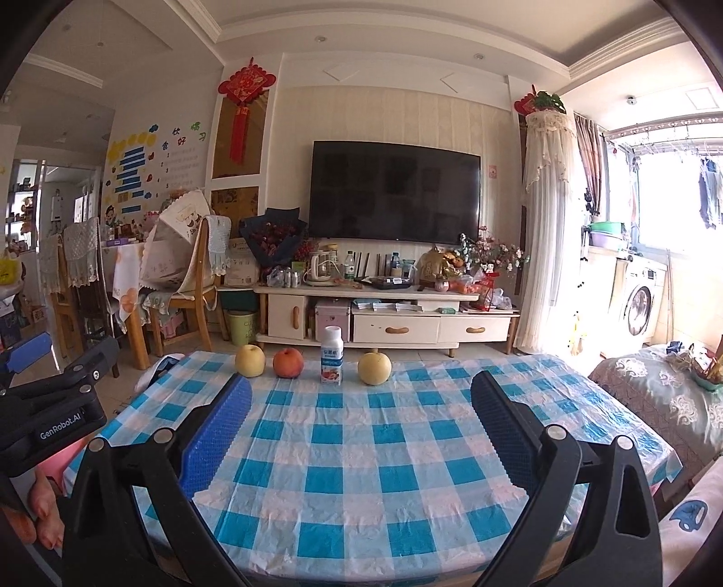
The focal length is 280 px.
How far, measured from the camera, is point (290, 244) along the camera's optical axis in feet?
5.665

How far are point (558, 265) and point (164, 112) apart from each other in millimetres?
3491

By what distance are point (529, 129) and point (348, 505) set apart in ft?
7.576

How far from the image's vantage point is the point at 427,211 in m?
1.858

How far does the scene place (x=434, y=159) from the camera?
176.3cm

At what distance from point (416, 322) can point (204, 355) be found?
4.268 ft

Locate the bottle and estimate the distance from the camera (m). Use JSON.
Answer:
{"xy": [332, 355], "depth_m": 0.618}

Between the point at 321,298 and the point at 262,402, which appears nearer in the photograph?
the point at 262,402

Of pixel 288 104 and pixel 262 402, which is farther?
pixel 288 104

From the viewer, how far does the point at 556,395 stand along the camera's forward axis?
21.61 inches

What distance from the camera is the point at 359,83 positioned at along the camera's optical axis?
1652 mm

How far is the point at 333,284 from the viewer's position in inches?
70.36

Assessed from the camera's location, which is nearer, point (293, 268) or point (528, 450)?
point (528, 450)

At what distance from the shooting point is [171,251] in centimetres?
140.9

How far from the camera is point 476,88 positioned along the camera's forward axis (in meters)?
1.649

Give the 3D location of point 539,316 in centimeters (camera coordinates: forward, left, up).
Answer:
(164.3, -121.5, -12.2)

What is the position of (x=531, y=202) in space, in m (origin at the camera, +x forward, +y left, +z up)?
(1.631, -1.188, 0.681)

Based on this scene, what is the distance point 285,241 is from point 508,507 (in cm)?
170.6
